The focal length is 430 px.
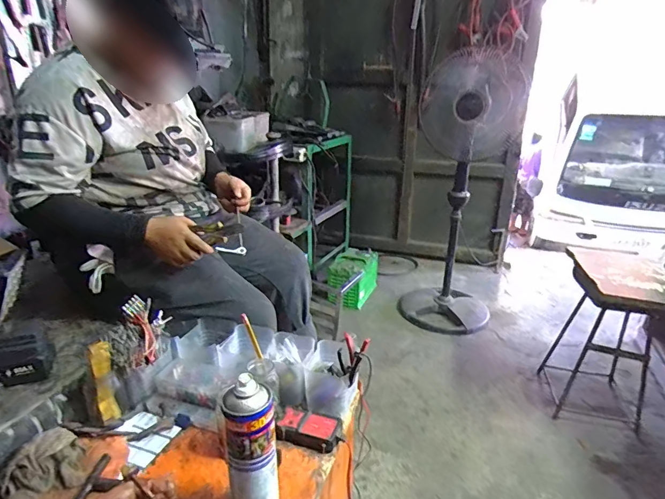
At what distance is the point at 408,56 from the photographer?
2316 mm

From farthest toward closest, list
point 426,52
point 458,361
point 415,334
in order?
point 426,52, point 415,334, point 458,361

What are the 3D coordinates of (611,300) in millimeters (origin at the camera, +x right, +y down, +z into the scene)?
(789, 145, 1219)

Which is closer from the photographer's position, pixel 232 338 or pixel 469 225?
pixel 232 338

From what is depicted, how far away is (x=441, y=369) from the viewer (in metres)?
1.646

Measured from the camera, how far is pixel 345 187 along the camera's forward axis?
8.396 ft

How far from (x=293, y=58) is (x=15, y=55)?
5.690ft

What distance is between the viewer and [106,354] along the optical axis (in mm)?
705

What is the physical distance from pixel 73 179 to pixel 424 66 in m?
1.913

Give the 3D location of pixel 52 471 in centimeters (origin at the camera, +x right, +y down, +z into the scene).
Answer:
(-41.0, 32.4, 62.9)

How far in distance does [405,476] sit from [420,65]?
6.316 feet

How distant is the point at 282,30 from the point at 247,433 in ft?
8.601

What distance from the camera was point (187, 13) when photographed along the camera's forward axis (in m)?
0.863

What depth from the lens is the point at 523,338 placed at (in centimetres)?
189.3

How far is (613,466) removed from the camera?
4.178 feet

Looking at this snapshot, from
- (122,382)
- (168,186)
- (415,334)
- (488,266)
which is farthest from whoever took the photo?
(488,266)

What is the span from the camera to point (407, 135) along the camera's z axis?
253.1cm

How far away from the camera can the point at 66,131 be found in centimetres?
79.6

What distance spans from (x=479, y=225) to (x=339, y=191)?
0.848 metres

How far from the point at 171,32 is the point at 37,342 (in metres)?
0.615

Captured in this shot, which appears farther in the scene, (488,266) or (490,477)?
(488,266)

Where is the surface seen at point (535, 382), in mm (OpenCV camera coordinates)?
(765, 500, 1625)
